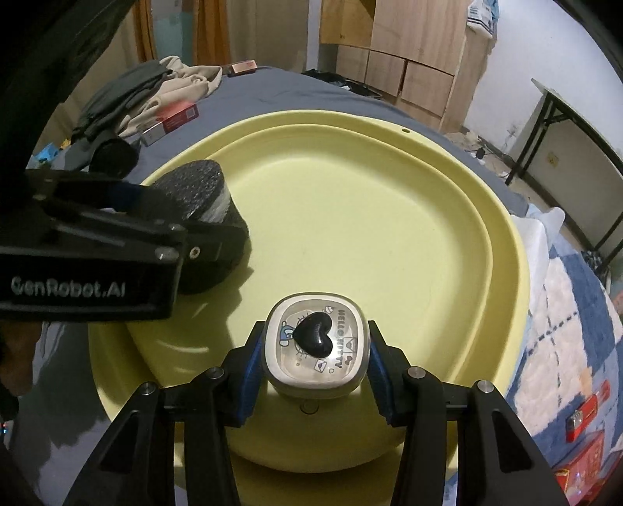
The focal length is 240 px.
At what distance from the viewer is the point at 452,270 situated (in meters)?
0.154

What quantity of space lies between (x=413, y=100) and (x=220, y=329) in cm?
171.1

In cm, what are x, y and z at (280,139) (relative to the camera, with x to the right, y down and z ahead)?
(-2.9, -11.6, 21.1)

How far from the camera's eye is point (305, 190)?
0.195 meters

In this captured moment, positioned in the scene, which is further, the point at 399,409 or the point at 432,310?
the point at 432,310

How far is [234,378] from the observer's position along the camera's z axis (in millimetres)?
75

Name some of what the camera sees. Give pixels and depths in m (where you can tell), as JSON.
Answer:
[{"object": "pale yellow basin", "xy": [502, 241]}, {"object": "small rounded-square container", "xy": [316, 346], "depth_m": 0.091}]

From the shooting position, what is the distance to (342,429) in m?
0.097

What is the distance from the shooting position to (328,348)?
3.63 inches

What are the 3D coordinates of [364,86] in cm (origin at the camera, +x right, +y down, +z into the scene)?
(38.8, -129.2, 143.6)

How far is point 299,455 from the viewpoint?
0.285 feet

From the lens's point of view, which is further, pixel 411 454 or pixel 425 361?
pixel 425 361

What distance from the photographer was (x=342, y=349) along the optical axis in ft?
0.308

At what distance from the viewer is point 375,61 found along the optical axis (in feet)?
4.029

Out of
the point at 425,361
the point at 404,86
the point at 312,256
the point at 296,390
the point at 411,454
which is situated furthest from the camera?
the point at 404,86

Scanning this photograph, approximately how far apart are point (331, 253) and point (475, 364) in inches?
4.35

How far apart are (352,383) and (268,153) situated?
7.89 inches

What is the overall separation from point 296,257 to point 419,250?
89 millimetres
